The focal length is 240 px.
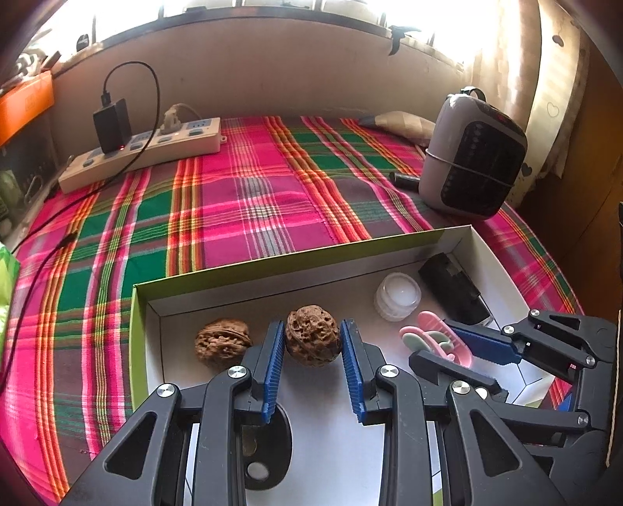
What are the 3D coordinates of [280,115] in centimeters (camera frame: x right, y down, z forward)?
(-5.4, -26.0, 35.9)

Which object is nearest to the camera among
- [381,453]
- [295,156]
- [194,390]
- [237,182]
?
[194,390]

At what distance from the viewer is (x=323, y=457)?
9.1 cm

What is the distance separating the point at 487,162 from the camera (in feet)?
0.563

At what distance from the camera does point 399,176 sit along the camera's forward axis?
25.3 cm

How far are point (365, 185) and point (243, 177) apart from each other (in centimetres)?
12.6

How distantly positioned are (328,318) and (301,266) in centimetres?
3.4

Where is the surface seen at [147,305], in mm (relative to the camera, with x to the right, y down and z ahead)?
(-89, 22, 108)

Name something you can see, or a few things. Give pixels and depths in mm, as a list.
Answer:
- white box (483, 249): 158 mm
- brown walnut (222, 343): 99 mm
- white power strip (152, 150): 217 mm

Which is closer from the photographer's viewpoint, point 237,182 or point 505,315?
point 505,315

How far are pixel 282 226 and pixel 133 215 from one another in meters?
0.143

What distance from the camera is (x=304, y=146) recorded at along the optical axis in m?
0.287

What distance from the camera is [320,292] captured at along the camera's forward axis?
15.0cm

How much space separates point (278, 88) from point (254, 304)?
15.56 inches

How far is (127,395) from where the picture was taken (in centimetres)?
9.1

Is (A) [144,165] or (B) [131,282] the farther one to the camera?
(A) [144,165]

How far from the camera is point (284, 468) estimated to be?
2.70 inches

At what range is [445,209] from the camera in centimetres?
22.1
